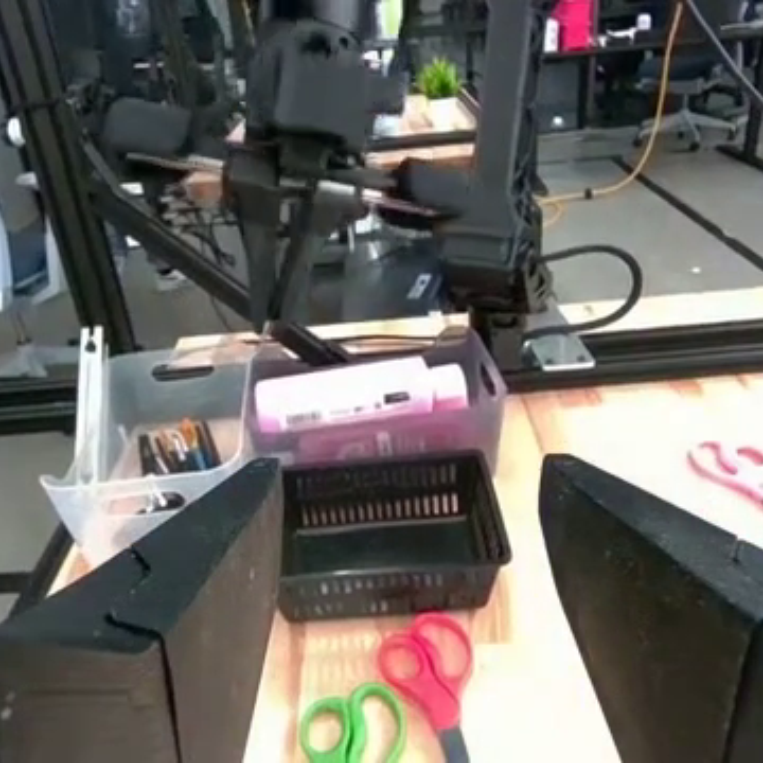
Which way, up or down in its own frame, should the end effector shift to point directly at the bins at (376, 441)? Down.
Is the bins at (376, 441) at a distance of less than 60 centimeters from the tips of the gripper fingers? Yes.
